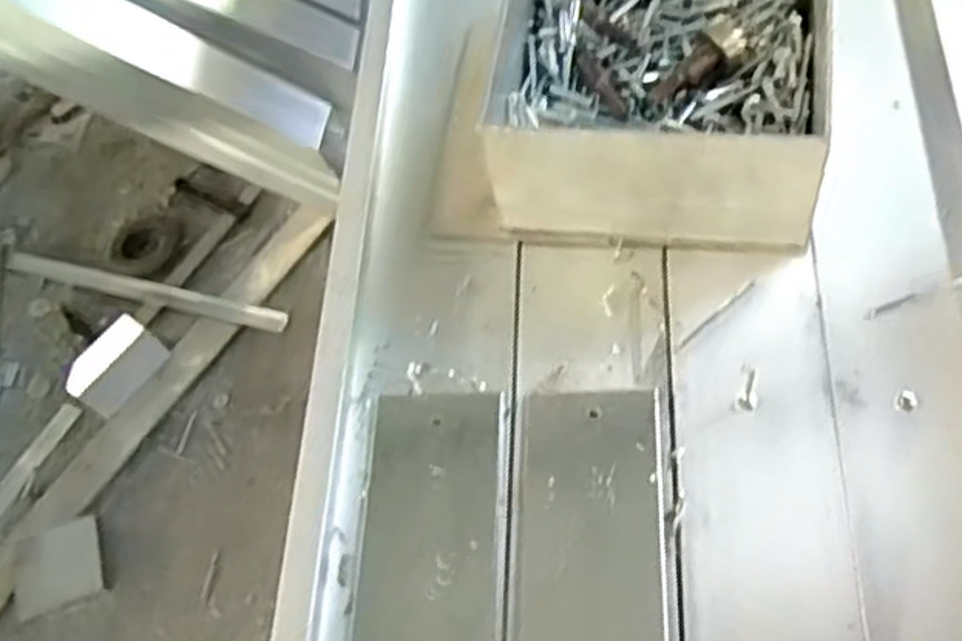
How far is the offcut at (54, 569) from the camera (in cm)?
97.1
